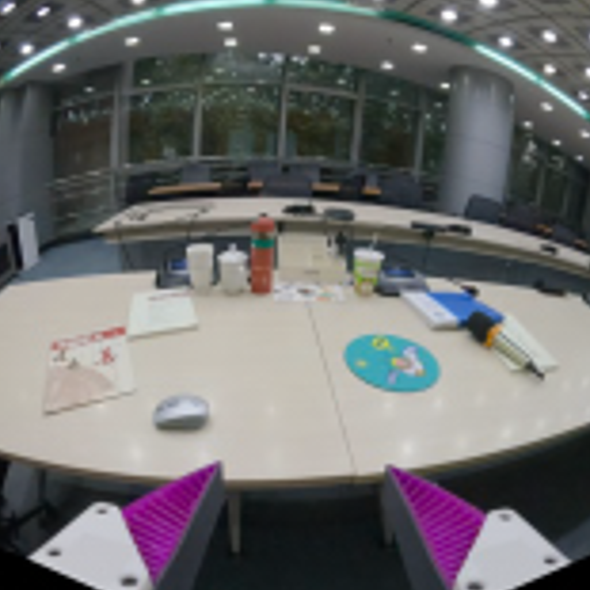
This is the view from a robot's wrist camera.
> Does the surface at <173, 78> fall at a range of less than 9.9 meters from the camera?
yes
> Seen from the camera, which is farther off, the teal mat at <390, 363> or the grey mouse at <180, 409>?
teal mat
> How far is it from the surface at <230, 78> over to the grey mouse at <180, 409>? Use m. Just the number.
5.60
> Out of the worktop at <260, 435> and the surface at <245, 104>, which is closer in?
worktop at <260, 435>
